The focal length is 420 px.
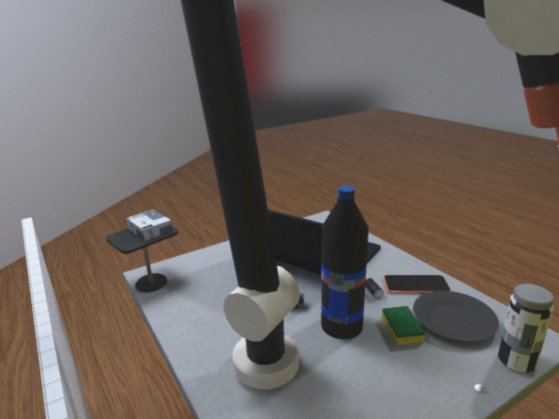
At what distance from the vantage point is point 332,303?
32.47 inches

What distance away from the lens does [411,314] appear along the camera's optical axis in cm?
87.6

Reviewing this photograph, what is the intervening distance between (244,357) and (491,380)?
17.36 inches

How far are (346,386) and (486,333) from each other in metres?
0.315

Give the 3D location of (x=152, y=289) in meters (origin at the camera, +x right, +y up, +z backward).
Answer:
(-0.313, -0.196, -1.023)

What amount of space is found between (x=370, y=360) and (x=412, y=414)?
12.9 centimetres

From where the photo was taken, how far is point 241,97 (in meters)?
0.592

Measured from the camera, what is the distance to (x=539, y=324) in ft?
2.322

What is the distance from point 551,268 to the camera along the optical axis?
233.8 centimetres

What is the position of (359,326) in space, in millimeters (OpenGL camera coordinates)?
(162, -237, -852)

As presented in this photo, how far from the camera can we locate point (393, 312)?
883 millimetres

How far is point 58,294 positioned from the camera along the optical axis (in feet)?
7.403

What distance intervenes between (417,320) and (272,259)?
401mm

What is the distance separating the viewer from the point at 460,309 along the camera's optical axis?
0.921 metres

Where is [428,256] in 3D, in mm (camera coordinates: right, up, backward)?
(884, -277, -2499)

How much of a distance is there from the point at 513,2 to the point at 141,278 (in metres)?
0.971

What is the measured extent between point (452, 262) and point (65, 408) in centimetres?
232.0

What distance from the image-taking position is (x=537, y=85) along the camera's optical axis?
0.380 meters
